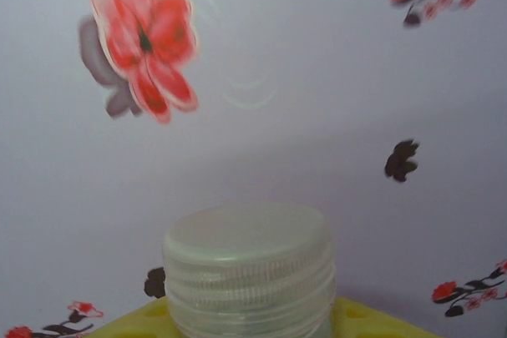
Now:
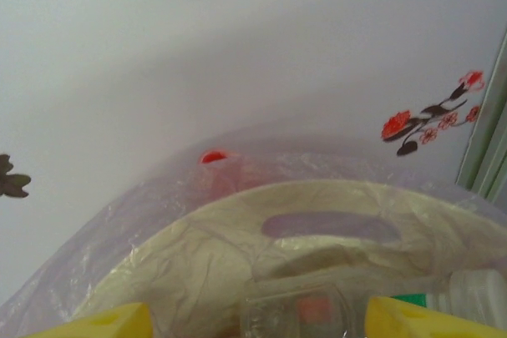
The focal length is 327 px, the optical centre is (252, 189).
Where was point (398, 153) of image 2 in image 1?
[446, 315]
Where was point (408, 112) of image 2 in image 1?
[454, 282]
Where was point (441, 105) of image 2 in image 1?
[482, 281]
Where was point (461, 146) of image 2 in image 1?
[504, 317]
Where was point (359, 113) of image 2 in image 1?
[415, 279]
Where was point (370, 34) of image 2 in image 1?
[426, 228]
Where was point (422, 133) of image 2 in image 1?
[467, 301]
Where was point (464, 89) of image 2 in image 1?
[501, 272]
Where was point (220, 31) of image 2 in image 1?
[328, 217]
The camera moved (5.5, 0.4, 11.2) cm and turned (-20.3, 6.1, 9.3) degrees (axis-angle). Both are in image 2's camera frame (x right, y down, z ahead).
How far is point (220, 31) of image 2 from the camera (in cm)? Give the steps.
Match in image 1: (328, 217)
Lens distortion: small
Without the rotation = (328, 217) rotated by (20.3, -6.1, -9.3) degrees = (288, 90)
Shift in x = 288 − 220 = 68 px
Pixels from centre = 288 − 252 = 36 px
Depth = (focal length × move right − pixels from centre × move ahead) ÷ shift = (327 × 5.5 − 36 × 11.2) ÷ 68 = (1798.5 − 403.2) ÷ 68 = 1395.3 ÷ 68 = 20.5 cm
